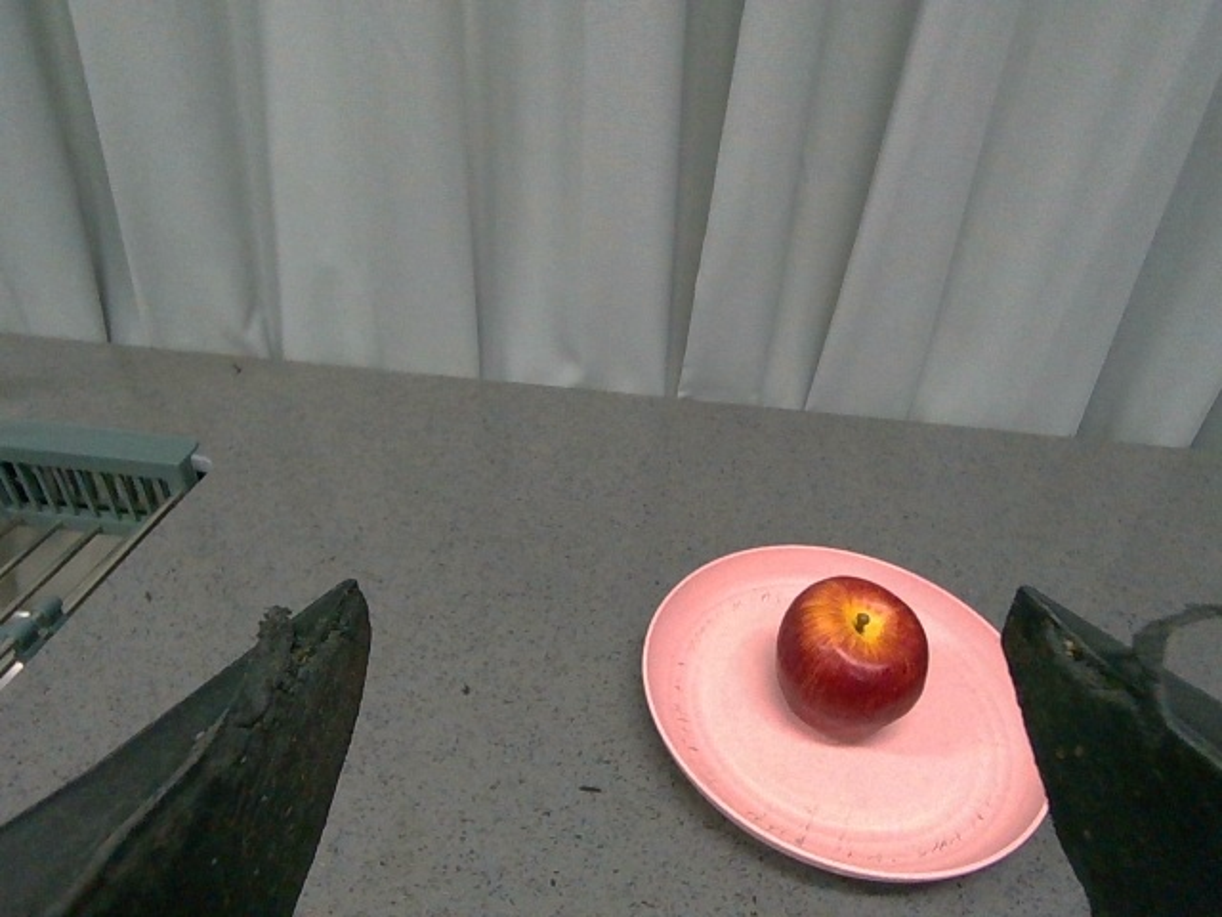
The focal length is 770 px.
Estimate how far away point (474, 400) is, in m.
0.729
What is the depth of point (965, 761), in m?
0.409
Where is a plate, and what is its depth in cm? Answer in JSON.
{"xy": [927, 801], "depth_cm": 39.0}
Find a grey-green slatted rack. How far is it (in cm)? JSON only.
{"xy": [86, 491], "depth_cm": 65.2}
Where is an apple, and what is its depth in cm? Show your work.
Position in the image: (850, 639)
Edge pixels: (852, 577), (852, 740)
Size in the image = 740 − 577 = 163 px
Real size ≈ 8.5 cm
Depth = focal length × real size ÷ size in the image = 770 × 8.5 ÷ 163 = 40.2 cm
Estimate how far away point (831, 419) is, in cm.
73.9
